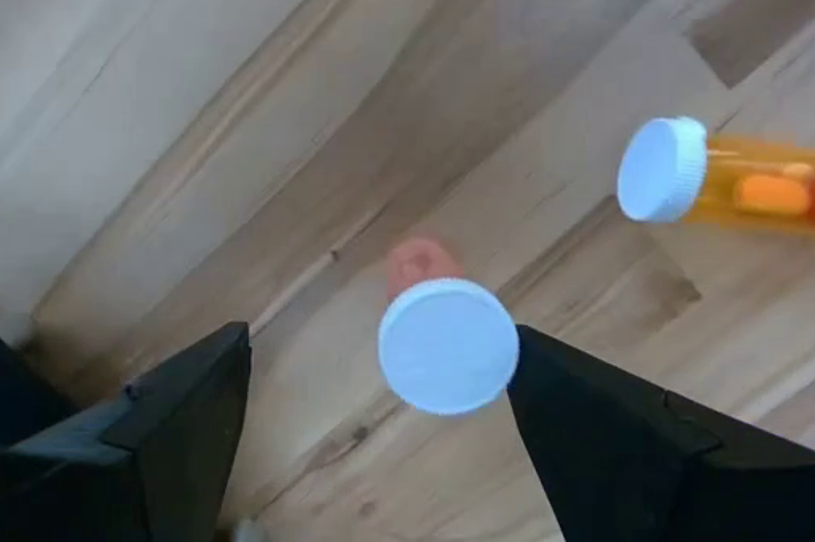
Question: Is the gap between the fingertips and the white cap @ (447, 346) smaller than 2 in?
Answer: Yes.

